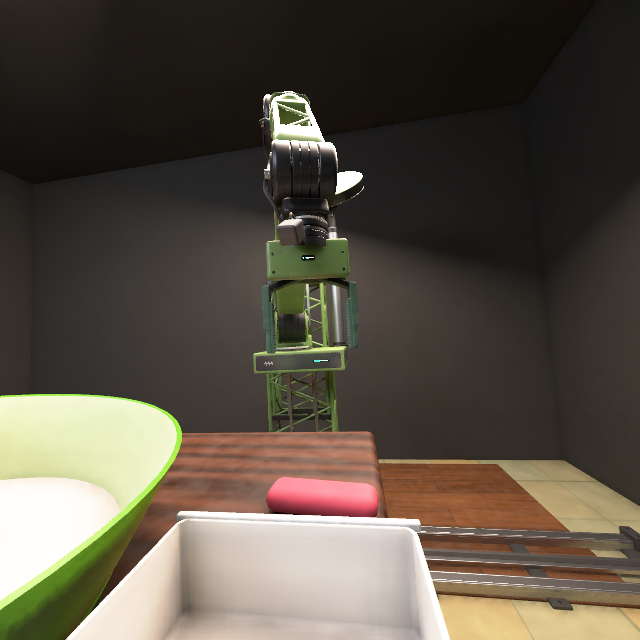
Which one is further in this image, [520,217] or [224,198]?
[224,198]

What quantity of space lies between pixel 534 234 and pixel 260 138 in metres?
2.197

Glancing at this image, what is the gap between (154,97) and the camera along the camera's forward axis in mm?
1686

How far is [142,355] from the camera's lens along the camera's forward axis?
221.9 cm

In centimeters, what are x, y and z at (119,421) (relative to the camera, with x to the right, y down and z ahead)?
(-32.0, 16.2, 41.2)

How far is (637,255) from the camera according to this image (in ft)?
3.962

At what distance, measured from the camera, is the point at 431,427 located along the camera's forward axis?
186.6cm

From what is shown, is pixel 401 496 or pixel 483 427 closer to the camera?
pixel 401 496

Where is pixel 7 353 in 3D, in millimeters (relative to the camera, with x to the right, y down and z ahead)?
(-2685, 288, 2218)

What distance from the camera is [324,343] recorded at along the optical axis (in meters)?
1.189

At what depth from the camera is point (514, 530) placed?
3.684ft

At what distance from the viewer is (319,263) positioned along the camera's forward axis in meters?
0.347

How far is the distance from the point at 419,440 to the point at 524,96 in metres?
2.579

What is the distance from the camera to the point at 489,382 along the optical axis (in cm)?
182.8

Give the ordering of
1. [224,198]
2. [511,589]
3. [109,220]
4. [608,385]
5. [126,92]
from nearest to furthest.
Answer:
[511,589] → [608,385] → [126,92] → [224,198] → [109,220]

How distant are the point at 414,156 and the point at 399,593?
94.84 inches

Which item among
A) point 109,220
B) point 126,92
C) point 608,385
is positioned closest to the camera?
point 608,385

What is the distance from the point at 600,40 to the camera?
4.296 feet

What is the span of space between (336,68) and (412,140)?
76.1cm

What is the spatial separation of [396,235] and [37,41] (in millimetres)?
2297

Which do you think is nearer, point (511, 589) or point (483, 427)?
point (511, 589)

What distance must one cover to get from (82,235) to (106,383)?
4.504 feet

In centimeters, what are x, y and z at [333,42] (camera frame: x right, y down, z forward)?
(7.5, -153.9, 143.1)
